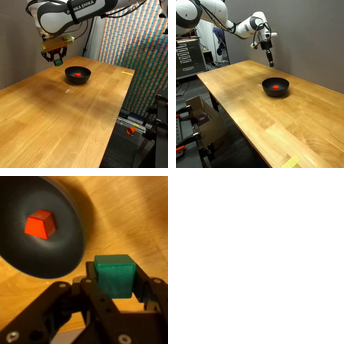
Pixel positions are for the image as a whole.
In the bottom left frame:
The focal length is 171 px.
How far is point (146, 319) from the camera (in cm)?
9.1
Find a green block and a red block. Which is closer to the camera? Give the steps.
Green block: at (115, 281), depth ≈ 14.6 cm
Red block: at (38, 225), depth ≈ 25.5 cm
Comparison: 14.6 < 25.5
Closer to the camera: green block
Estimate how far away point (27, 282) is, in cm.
41.8
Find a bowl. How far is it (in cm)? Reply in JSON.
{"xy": [2, 206], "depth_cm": 27.7}
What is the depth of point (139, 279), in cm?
14.1
